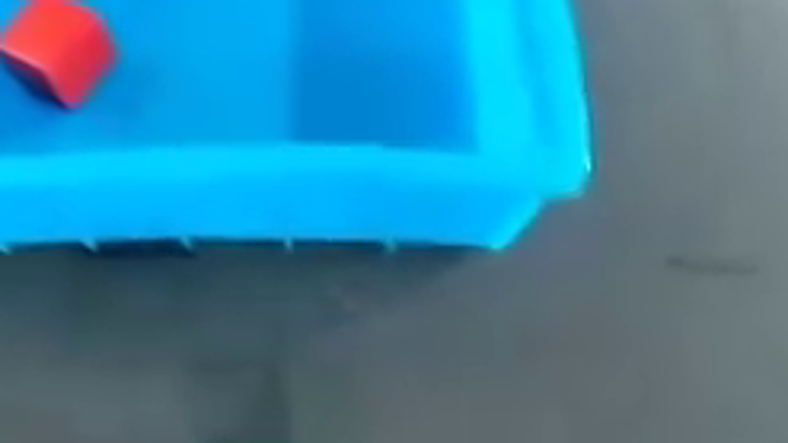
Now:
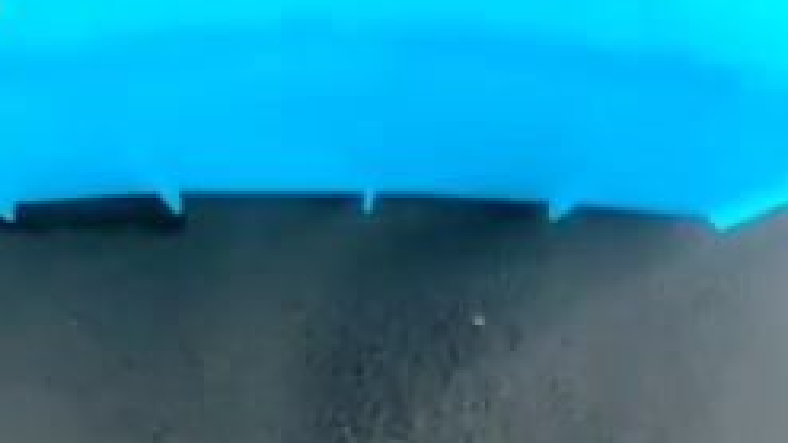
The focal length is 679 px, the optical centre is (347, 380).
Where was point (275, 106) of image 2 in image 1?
[239, 199]
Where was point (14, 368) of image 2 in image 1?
[93, 333]
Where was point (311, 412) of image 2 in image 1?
[259, 356]
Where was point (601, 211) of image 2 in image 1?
[415, 247]
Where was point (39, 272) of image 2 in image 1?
[110, 281]
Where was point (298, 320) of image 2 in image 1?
[253, 307]
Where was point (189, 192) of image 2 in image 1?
[195, 238]
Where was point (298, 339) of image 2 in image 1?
[253, 317]
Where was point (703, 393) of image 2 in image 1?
[488, 347]
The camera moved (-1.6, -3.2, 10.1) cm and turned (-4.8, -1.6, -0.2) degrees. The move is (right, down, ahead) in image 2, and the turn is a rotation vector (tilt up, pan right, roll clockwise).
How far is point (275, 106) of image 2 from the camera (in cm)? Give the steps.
Same point in image 1: (239, 199)
Lens distortion: too large to triangulate
Depth by eye ≈ 7.8 cm
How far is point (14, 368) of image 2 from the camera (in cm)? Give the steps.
Same point in image 1: (93, 333)
Lens distortion: too large to triangulate
Depth by eye ≈ 12.0 cm
